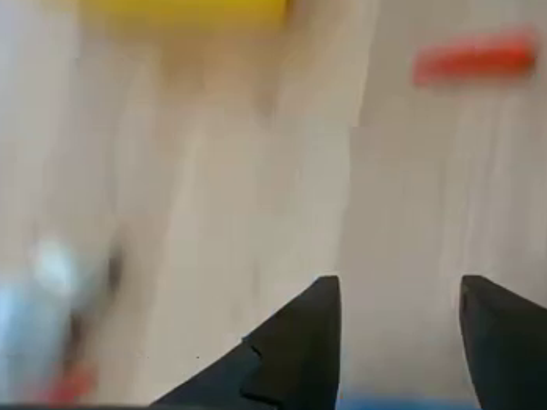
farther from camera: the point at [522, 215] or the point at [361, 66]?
the point at [361, 66]
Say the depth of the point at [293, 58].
27.4 cm
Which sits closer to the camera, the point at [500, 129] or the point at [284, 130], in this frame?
the point at [500, 129]
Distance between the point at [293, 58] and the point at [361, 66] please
3.8 cm
